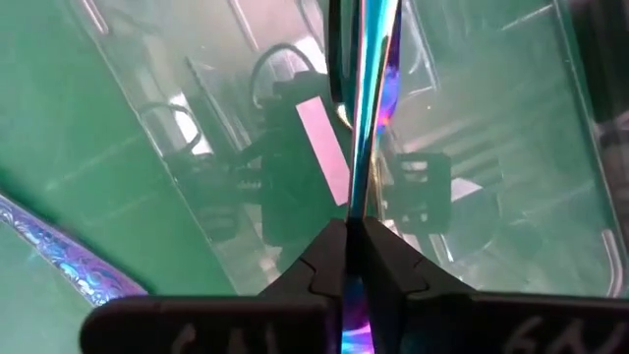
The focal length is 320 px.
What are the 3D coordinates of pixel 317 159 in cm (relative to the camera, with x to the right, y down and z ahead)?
(0.1, -0.7, 12.1)

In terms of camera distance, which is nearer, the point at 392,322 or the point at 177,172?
the point at 392,322

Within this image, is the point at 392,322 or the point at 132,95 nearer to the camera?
the point at 392,322

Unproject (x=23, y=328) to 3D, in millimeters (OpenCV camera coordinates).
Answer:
(-120, 62, 131)

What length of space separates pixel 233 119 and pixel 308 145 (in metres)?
0.029

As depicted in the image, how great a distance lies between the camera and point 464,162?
0.126 metres

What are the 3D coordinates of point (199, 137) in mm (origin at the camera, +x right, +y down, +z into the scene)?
(-43, -15, 119)

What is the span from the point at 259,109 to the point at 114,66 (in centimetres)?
5.4

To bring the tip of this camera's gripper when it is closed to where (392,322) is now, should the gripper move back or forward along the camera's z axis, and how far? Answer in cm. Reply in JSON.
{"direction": "back", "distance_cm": 3.6}

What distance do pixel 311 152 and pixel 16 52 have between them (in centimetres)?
11.0

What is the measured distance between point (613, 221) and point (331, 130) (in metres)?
0.124

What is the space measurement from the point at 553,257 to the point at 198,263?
150 millimetres

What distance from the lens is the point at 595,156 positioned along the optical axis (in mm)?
126

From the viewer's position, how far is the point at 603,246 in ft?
0.439

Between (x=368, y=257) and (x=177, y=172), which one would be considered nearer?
(x=368, y=257)

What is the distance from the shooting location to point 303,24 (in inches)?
4.45

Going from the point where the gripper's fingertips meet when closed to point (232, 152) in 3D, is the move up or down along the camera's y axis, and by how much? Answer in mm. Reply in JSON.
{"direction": "up", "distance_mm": 28}

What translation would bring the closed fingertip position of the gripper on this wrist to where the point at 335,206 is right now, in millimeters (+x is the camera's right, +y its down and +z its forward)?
(-2, -8, 17)

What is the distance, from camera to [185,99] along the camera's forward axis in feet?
0.382

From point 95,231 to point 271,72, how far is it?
9.3 centimetres

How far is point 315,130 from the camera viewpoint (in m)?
0.119

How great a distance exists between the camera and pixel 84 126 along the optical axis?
11.7 centimetres

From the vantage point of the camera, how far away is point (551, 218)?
0.131 metres

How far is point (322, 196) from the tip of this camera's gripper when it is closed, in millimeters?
21

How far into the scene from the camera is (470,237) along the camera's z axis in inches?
5.18
